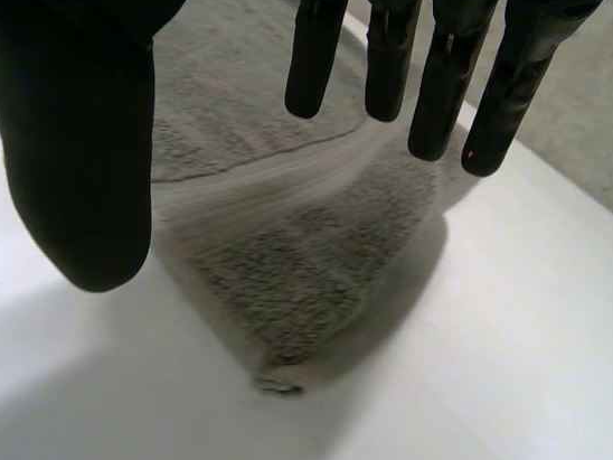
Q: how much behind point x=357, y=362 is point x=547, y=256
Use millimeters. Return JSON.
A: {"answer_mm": 157}
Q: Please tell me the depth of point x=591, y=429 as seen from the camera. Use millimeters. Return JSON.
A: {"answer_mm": 335}
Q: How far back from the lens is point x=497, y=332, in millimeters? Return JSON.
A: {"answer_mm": 364}
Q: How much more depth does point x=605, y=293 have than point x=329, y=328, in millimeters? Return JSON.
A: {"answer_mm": 147}
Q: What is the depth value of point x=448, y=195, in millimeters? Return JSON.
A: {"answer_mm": 454}
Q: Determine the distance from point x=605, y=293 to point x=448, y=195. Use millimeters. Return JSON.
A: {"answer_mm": 197}
